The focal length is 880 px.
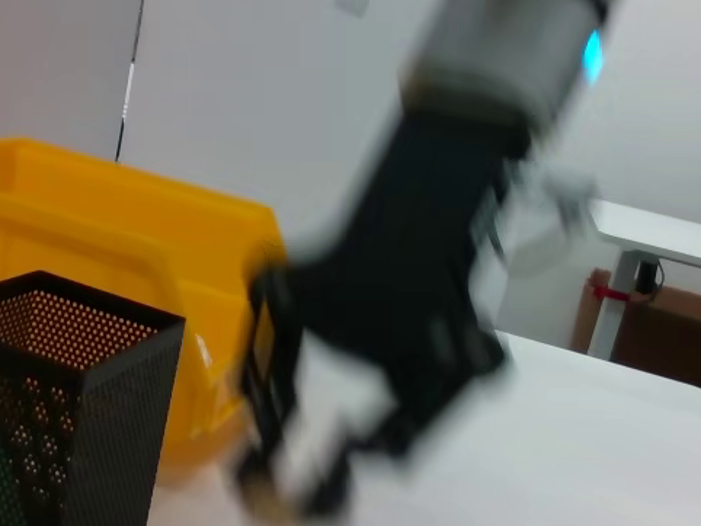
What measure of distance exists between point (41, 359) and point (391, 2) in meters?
0.595

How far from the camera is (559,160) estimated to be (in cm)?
269.7

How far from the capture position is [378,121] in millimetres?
832

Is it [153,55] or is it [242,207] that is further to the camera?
[153,55]

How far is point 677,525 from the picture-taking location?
1.739 feet

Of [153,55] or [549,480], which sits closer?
[549,480]

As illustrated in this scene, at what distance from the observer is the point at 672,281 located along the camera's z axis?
9.430 feet

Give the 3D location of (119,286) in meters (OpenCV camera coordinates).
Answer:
(-0.112, 0.012, 0.431)

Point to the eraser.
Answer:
(303, 448)

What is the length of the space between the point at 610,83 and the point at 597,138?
6.50 inches

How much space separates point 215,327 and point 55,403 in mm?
256

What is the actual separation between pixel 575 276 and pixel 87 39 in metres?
2.226

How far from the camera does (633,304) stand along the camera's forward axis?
242.0 cm

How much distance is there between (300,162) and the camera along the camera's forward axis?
33.65 inches

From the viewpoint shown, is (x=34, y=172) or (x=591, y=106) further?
(x=591, y=106)

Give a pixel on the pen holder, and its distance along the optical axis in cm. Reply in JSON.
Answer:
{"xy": [26, 442], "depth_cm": 30.5}

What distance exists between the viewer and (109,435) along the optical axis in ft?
1.059

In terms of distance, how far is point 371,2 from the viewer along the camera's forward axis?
0.809m

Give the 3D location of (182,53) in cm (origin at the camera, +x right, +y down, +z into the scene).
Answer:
(-16.2, -20.3, 84.9)
